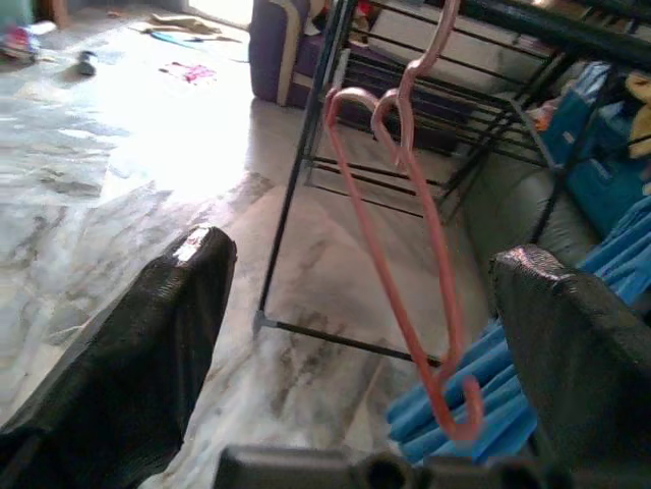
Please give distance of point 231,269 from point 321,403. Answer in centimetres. 84.0
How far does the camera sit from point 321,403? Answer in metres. 0.871
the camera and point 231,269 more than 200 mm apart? no
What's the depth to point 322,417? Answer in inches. 33.6
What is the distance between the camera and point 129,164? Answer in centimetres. 129.0
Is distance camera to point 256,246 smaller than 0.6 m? no
